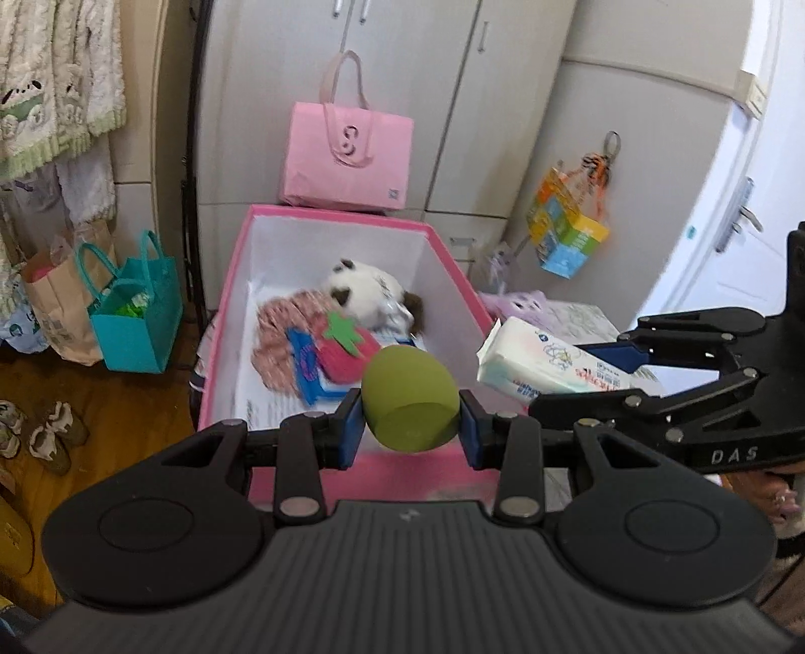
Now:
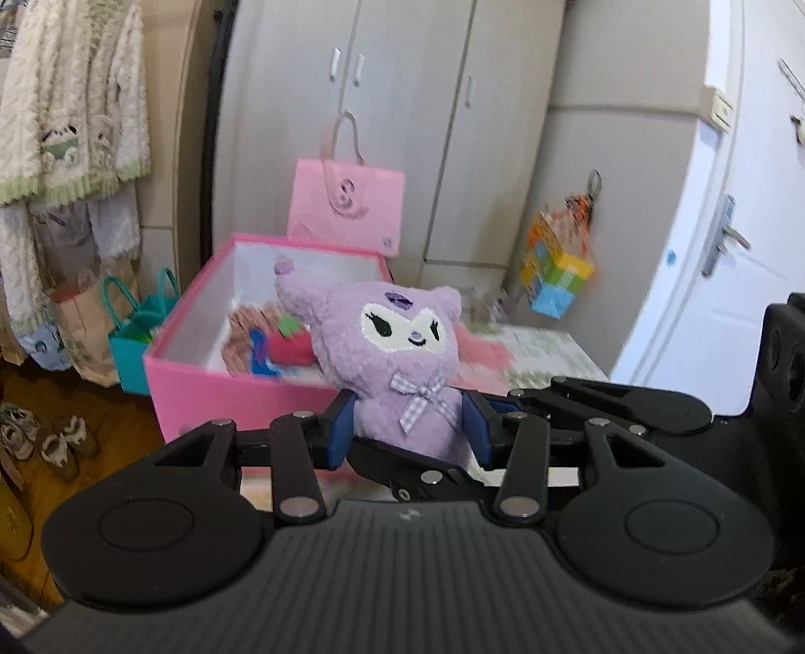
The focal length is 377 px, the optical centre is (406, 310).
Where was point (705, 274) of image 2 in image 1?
[718, 250]
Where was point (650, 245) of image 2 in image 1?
[671, 217]
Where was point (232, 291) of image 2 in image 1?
[249, 272]
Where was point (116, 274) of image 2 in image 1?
[92, 239]
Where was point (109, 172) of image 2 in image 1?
[79, 128]
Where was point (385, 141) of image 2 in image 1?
[390, 83]
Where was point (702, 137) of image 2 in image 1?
[734, 119]
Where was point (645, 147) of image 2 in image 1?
[671, 116]
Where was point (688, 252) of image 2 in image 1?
[706, 228]
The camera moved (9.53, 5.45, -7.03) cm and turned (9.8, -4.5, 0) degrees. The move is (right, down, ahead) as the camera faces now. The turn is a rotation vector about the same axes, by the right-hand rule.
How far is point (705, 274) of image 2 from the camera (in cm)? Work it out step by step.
In image 1: (718, 250)
Lens distortion: too large to triangulate
Estimated depth ~ 73.6 cm
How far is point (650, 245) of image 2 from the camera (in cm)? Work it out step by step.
In image 1: (671, 217)
Lens distortion: too large to triangulate
Estimated depth ~ 74.4 cm
